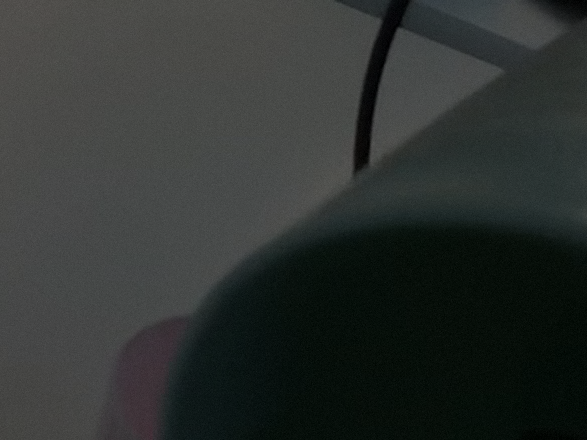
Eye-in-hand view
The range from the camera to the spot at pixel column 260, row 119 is 0.780 m.
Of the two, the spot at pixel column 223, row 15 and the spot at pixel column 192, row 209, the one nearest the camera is the spot at pixel column 192, row 209.
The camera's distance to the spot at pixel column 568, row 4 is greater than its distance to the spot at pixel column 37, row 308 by 0.519 m.
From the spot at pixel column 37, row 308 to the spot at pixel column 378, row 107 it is 0.371 m.
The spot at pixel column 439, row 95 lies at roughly 0.927 m from the camera.
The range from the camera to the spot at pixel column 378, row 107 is 0.861 m.
